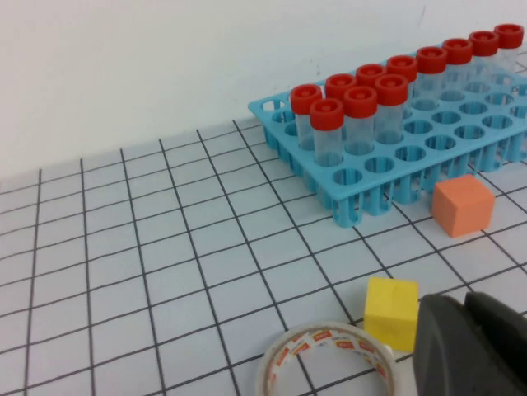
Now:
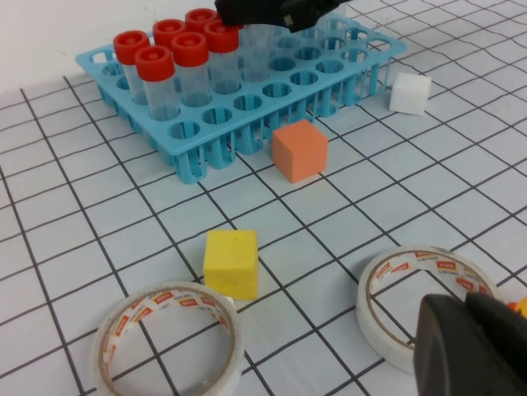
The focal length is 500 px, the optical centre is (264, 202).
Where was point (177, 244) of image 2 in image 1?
[333, 285]
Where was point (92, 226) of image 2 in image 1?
[255, 259]
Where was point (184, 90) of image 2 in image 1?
[348, 138]
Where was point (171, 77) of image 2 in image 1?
[340, 127]
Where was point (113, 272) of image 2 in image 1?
[273, 304]
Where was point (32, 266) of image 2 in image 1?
[204, 288]
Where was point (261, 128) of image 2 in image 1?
[421, 179]
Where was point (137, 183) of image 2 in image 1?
[296, 223]
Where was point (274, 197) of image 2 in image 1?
[432, 250]
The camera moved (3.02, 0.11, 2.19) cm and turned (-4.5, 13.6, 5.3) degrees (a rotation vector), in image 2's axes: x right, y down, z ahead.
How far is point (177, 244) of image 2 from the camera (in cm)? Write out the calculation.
Match in image 1: (333, 285)
Lens distortion: small
With the camera's turn undone = (333, 285) rotated by (4.5, -13.6, -5.3) degrees = (219, 243)
Disparity in x = 219 − 177 = 42 px
Pixels from centre = 219 − 264 = -45 px
Depth = (focal length × move right − pixels from centre × move ahead) ÷ disparity = (500 × 3.02 − (-45) × 2.19) ÷ 42 = (1510 − (-98.55)) ÷ 42 = 1608.55 ÷ 42 = 38.3 cm
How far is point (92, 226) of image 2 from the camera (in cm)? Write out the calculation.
Match in image 1: (255, 259)
Lens distortion: small
With the camera's turn undone = (255, 259) rotated by (4.5, -13.6, -5.3) degrees = (138, 227)
Disparity in x = 138 − 92 = 46 px
Pixels from centre = 138 − 264 = -126 px
Depth = (focal length × move right − pixels from centre × move ahead) ÷ disparity = (500 × 3.02 − (-126) × 2.19) ÷ 46 = (1510 − (-275.94)) ÷ 46 = 1785.94 ÷ 46 = 38.8 cm
